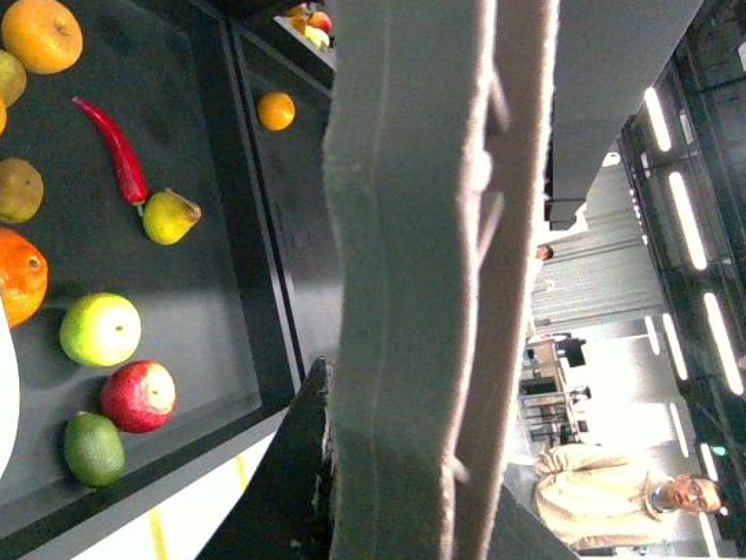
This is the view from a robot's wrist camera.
Operator: If you subtract the horizontal image position of the lemon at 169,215 from that of the orange at 19,263, measured from the left edge, is the result positive?
A. yes
B. no
Robot: B
Operator: Starting at the lemon in the picture, which horizontal direction leads toward the orange at 19,263, right or left?
A. right
B. left
Robot: B
